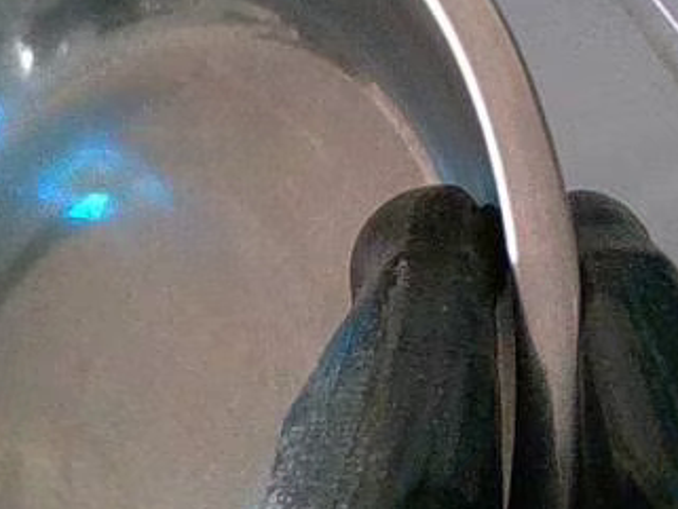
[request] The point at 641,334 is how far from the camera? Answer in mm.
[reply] About 64 millimetres from the camera.
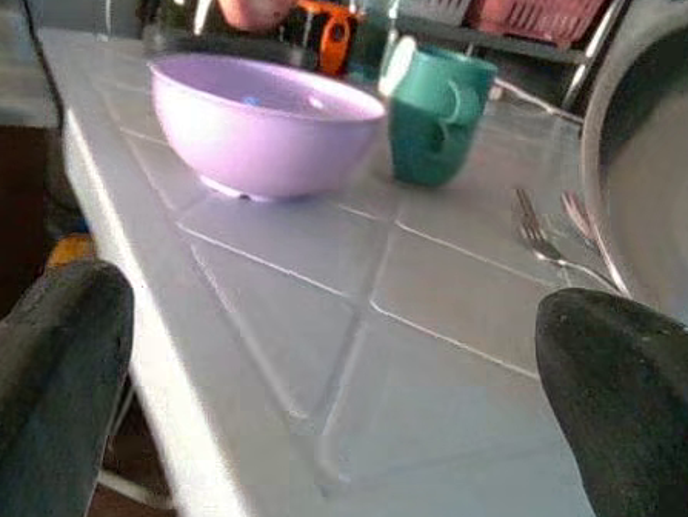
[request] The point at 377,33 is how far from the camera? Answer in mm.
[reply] About 838 millimetres from the camera.
